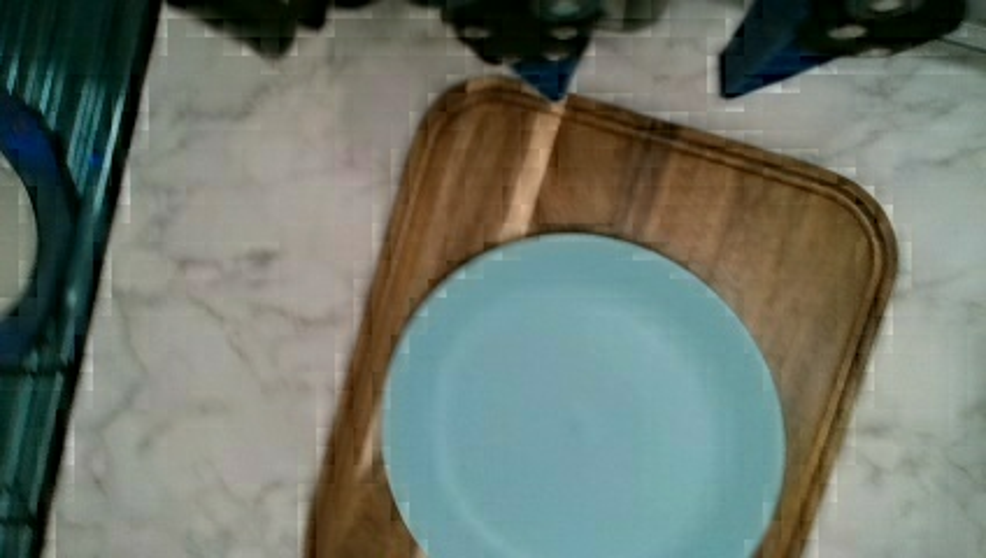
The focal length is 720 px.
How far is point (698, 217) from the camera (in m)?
0.457
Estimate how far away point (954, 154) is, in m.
0.445
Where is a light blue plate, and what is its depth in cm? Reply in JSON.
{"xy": [584, 424], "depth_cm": 46.8}
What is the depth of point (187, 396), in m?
0.529
